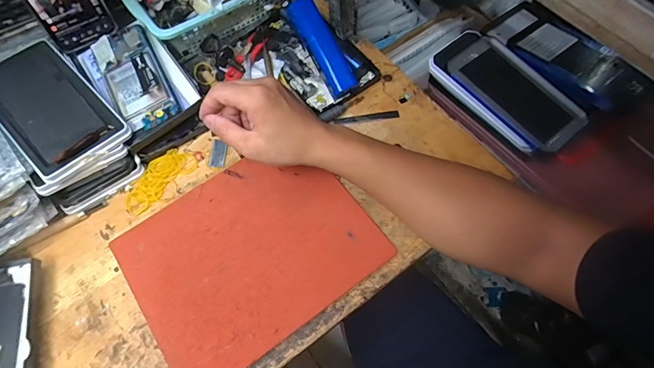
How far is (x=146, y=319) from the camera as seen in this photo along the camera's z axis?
0.41m

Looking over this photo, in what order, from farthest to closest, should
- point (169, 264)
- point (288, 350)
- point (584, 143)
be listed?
1. point (584, 143)
2. point (169, 264)
3. point (288, 350)

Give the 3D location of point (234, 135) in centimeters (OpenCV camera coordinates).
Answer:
(-9.3, -4.8, 39.0)

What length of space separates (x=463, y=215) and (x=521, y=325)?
0.64 m

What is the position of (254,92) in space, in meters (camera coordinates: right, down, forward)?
(-0.068, -0.087, 0.368)

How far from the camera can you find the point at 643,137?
46.3cm

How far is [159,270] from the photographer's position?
0.42 m

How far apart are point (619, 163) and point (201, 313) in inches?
20.45

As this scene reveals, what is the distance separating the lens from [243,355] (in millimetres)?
384

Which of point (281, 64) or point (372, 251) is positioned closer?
point (372, 251)

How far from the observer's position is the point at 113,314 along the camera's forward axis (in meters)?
0.41

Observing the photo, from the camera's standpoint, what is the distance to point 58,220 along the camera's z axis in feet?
1.47

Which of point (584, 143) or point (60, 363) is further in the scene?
point (584, 143)

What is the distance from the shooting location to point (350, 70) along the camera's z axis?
1.594 ft

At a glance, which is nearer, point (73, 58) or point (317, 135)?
point (317, 135)

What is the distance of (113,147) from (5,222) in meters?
0.13

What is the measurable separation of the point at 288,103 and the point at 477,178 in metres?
0.20

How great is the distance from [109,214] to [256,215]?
6.90 inches

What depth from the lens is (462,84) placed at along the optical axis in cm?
49.1

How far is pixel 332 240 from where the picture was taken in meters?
0.43

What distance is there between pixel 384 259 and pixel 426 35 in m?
0.42

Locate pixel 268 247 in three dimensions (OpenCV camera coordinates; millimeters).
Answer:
(-65, 71, 428)

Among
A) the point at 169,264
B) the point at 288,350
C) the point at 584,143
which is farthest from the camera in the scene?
the point at 584,143
